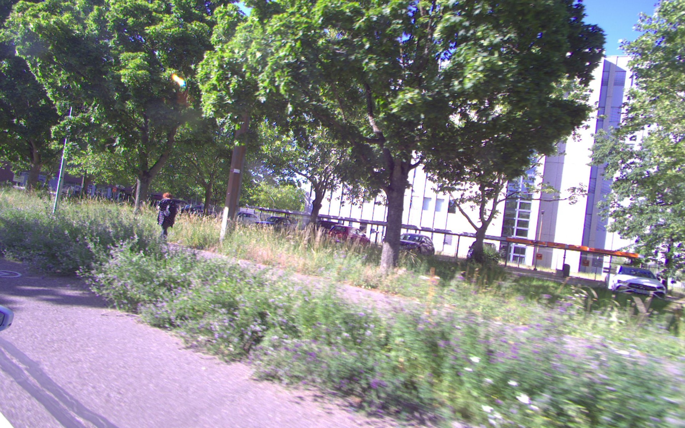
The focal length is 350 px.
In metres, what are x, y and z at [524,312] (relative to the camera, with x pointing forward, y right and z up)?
(6.56, 3.36, -1.60)

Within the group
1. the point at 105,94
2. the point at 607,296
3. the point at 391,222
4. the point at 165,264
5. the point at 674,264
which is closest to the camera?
the point at 165,264

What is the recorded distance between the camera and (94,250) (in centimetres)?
544

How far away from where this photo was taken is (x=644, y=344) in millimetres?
5666

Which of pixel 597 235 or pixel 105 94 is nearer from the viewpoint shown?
pixel 105 94

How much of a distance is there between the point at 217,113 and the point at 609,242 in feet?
167

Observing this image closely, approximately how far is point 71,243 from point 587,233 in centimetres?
5205

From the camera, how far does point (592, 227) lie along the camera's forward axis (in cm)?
4409

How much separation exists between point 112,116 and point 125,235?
9.17 metres

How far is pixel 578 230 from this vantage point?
141ft

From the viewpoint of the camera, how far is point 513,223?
4918 cm

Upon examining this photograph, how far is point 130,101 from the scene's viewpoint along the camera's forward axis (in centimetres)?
1045

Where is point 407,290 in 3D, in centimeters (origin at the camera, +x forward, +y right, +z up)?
(768, 139, -141)

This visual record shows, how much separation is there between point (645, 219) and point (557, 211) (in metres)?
18.3

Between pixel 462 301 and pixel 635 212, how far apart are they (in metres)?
31.4

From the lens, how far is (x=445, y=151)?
8889mm

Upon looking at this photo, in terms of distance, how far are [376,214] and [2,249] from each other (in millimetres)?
47927

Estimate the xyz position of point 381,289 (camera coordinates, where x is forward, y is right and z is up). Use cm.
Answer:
(778, 83, -141)

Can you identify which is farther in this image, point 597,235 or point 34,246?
point 597,235

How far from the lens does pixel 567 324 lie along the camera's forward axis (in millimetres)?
6377

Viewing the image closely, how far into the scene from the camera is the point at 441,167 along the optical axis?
1222 centimetres

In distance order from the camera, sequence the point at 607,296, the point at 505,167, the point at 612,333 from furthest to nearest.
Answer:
the point at 607,296, the point at 505,167, the point at 612,333
